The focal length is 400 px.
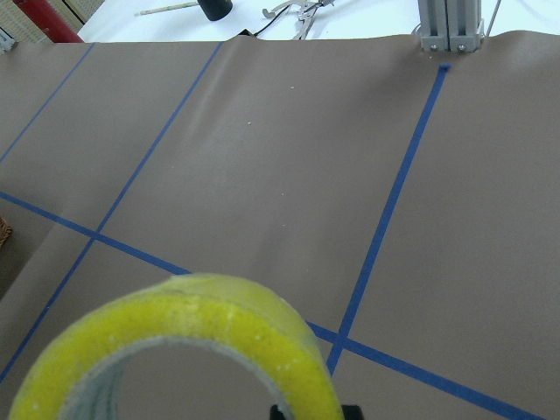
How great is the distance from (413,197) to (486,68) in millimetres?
186

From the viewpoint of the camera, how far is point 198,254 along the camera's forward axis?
1.634 ft

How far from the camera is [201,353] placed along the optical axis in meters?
0.429

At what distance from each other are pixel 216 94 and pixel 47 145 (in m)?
0.377

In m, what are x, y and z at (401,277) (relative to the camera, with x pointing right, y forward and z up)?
(0.116, 0.386, -0.066)

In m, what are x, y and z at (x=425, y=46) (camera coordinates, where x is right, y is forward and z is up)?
(0.183, 0.508, 0.204)

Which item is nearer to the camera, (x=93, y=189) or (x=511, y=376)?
(x=511, y=376)

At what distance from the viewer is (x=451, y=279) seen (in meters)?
0.368

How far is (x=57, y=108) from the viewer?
844mm

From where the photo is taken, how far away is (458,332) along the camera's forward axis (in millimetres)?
344

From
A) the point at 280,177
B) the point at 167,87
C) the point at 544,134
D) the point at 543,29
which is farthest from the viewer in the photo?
the point at 167,87

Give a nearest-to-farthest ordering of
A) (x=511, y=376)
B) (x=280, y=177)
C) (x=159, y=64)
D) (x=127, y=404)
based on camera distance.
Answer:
(x=511, y=376), (x=127, y=404), (x=280, y=177), (x=159, y=64)

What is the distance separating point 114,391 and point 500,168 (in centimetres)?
39.2

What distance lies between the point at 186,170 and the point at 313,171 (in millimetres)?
200

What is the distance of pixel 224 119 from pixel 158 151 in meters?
0.118

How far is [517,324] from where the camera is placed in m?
0.330

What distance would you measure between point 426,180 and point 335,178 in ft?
0.334

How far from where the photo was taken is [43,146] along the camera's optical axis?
2.580ft

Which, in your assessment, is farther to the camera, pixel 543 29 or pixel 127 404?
pixel 543 29

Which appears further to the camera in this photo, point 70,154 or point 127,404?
point 70,154

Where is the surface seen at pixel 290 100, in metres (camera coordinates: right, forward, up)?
(0.014, 0.575, 0.154)

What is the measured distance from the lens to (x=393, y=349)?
1.171 feet

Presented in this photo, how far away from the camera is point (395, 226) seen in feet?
1.360
